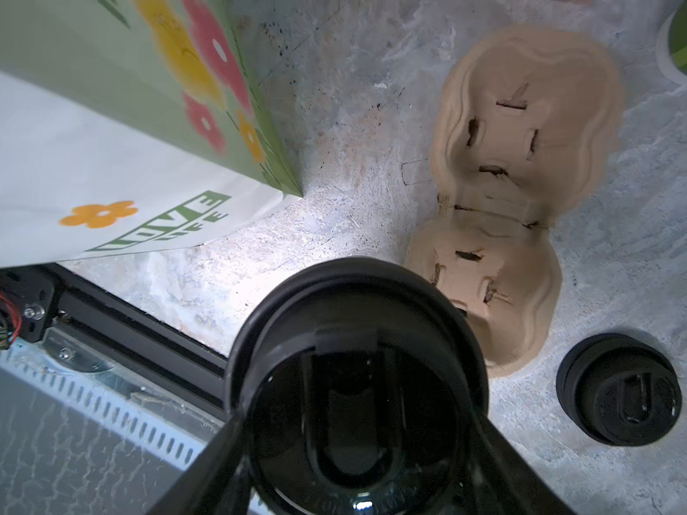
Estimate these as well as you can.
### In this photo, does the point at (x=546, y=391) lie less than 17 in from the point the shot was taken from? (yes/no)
yes

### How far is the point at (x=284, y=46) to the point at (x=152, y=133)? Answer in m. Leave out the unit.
0.225

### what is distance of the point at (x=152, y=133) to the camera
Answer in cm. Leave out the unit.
9.0

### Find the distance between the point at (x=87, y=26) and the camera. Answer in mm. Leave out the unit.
80

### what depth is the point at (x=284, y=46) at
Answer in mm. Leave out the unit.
262

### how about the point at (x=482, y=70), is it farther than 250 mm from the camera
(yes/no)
no

